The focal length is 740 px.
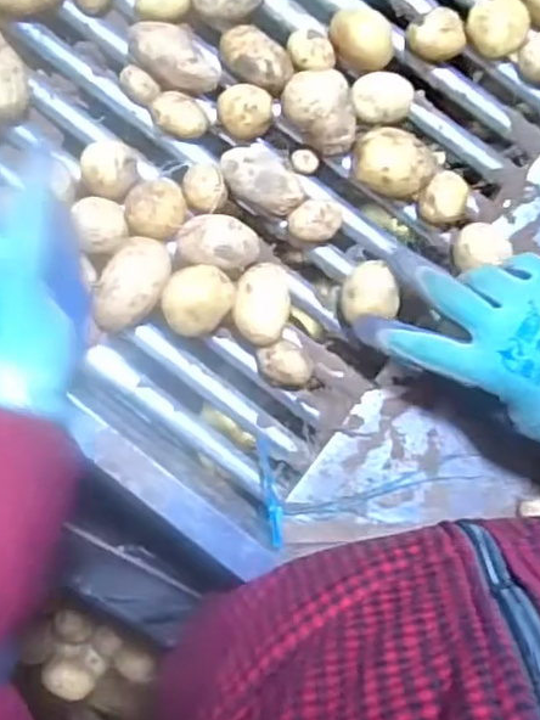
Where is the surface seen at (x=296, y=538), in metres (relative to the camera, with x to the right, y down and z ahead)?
(0.016, 0.120, 0.523)

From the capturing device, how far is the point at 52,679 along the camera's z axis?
76.1 cm

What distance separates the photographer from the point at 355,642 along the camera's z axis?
31.9 cm

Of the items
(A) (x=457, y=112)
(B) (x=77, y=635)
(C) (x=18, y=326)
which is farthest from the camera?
(B) (x=77, y=635)

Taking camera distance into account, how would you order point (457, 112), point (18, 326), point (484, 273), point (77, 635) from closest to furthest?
point (18, 326) < point (484, 273) < point (457, 112) < point (77, 635)

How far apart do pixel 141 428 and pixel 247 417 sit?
0.07 m

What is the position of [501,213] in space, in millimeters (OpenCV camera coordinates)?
(160, -103, 522)

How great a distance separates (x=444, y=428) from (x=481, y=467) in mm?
38

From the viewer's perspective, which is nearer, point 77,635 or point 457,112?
point 457,112

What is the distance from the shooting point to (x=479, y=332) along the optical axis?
446mm

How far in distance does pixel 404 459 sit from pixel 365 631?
0.705 feet

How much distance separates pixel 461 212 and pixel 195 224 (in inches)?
7.00

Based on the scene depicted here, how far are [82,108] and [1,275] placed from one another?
0.705 feet

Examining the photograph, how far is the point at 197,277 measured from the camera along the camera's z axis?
0.47 m

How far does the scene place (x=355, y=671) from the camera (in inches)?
11.52

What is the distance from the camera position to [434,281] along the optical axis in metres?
0.46

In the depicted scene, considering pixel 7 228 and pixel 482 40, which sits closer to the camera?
pixel 7 228

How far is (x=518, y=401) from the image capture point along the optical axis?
43.9cm

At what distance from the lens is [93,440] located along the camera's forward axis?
46.3 centimetres

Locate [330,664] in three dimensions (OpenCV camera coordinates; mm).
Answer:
(22, 119, 309)

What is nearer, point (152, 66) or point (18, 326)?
point (18, 326)

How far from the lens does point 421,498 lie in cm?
53.1

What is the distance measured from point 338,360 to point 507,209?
158 millimetres
